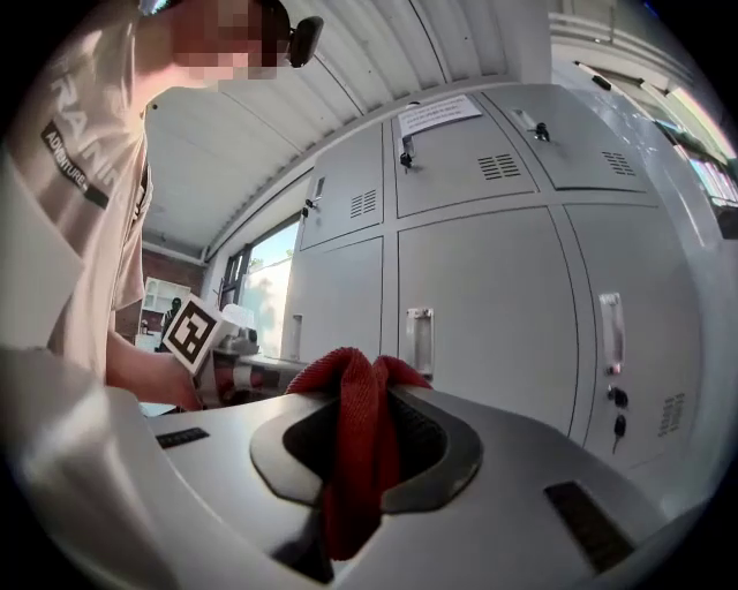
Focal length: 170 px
From the camera's point of view, how much farther is the locker doors at pixel x=490, y=301 than the red cloth at pixel x=352, y=444? Roughly is fine.
Answer: 141 millimetres
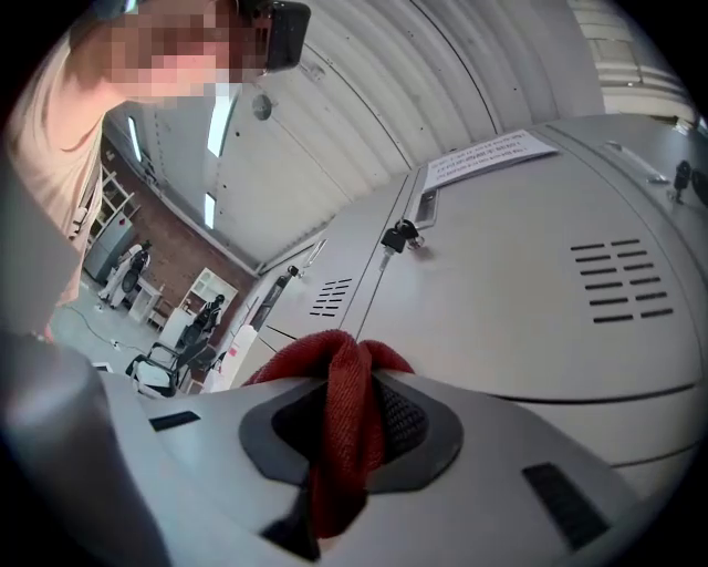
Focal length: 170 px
From the camera's point of view, how much farther is the spot at pixel x=331, y=130 than the padlock at pixel x=397, y=236? Roughly is fine.
Answer: 1009 millimetres
